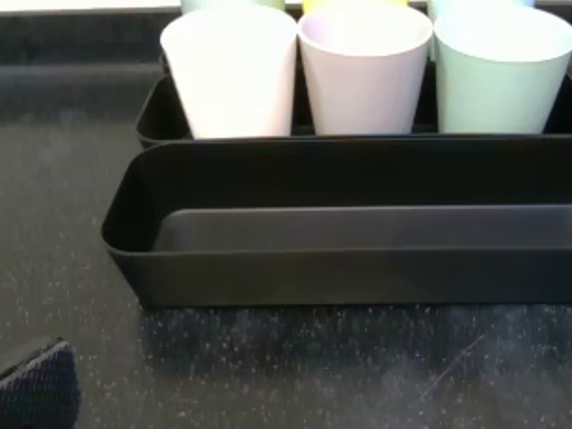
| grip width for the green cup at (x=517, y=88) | 66 mm |
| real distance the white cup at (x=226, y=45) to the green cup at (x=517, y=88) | 166 mm |
